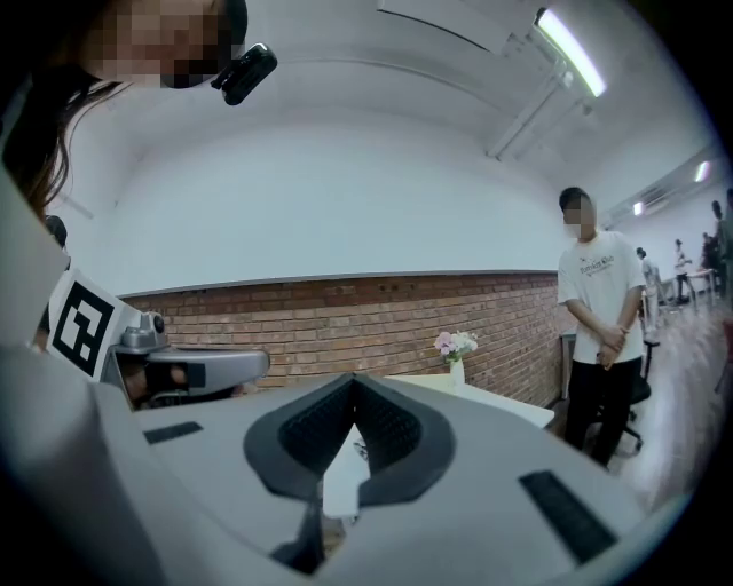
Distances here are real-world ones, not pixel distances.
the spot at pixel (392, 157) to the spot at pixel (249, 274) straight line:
119.3 cm
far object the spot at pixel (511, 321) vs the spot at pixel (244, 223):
The spot at pixel (511, 321)
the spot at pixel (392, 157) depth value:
103.7 cm
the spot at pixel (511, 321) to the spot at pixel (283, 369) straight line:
160.2 cm
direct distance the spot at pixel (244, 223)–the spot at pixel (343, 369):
92.2 cm
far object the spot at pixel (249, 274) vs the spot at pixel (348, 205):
The spot at pixel (348, 205)
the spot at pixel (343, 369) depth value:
85.3 cm
